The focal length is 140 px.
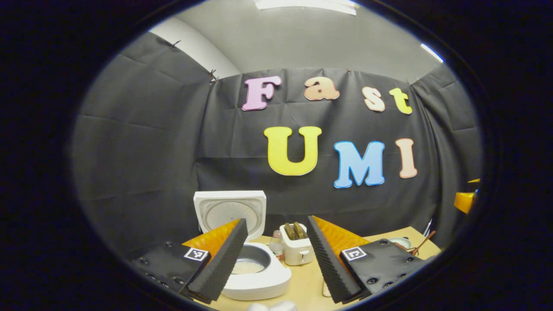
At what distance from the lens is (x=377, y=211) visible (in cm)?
68.7

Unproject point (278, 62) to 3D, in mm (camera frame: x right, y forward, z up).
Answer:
(51, 2157, 2148)

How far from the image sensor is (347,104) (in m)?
0.82

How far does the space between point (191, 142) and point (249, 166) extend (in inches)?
19.95

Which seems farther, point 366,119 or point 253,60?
point 253,60

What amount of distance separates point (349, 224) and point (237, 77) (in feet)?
5.40

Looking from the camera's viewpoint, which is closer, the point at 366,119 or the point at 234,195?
the point at 234,195

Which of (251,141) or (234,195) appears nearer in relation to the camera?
(234,195)

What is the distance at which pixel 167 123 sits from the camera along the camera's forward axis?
0.68 metres

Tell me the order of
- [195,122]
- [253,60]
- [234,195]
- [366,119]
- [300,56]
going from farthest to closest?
1. [253,60]
2. [300,56]
3. [195,122]
4. [366,119]
5. [234,195]

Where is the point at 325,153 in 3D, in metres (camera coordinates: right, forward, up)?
(0.302, 0.817, 0.022)

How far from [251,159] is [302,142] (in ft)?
1.16

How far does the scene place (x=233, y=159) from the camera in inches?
35.83

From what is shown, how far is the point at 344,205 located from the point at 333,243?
32.22 inches

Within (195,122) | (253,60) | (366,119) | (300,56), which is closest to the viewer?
(366,119)

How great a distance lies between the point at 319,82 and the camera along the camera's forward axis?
0.89 m

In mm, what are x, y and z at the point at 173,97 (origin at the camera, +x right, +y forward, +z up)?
(-735, 698, 484)

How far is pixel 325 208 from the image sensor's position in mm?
777

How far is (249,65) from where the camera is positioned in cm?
231.1

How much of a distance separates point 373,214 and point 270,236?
0.74m

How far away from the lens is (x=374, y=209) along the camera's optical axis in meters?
0.69

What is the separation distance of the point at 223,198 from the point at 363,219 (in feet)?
2.88

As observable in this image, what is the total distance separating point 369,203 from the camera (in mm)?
712
